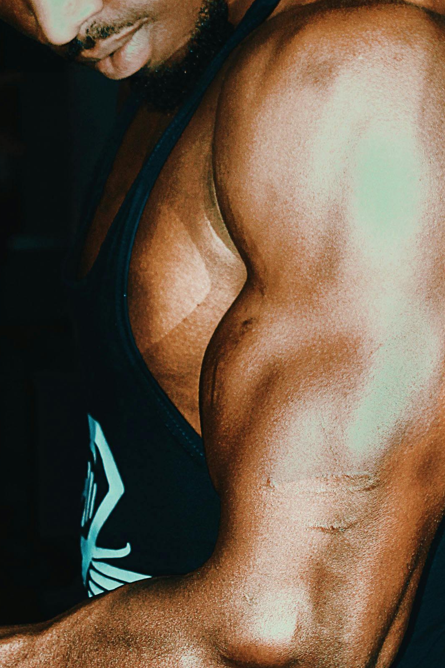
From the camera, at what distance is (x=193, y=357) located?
0.99 meters

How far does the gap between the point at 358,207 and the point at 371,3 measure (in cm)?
18

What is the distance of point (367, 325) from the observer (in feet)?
2.63

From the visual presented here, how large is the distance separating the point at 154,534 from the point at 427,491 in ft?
1.03

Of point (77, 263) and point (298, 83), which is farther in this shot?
point (77, 263)

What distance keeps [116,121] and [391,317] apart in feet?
2.33

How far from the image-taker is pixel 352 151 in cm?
80

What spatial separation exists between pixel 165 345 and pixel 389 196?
0.96ft

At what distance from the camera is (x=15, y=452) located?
5.17 metres

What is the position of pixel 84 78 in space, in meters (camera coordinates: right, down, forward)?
(-0.29, -0.54, 2.27)

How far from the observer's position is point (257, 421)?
32.7 inches

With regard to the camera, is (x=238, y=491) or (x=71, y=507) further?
(x=71, y=507)

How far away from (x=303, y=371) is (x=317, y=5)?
30 centimetres

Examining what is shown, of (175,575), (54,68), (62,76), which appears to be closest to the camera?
(175,575)

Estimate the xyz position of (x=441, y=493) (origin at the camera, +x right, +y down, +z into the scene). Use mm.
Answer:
(167, 121, 868)

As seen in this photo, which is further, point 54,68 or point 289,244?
point 54,68

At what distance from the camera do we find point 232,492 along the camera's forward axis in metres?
0.85

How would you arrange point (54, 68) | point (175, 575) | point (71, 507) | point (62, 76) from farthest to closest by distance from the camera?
point (54, 68), point (62, 76), point (71, 507), point (175, 575)

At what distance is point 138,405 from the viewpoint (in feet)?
3.36

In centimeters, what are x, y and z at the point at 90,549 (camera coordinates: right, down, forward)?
(-14, 23, 118)

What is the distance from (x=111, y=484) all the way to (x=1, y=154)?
840 centimetres

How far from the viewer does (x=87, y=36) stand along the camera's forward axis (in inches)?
42.6

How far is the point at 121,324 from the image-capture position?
1020 mm
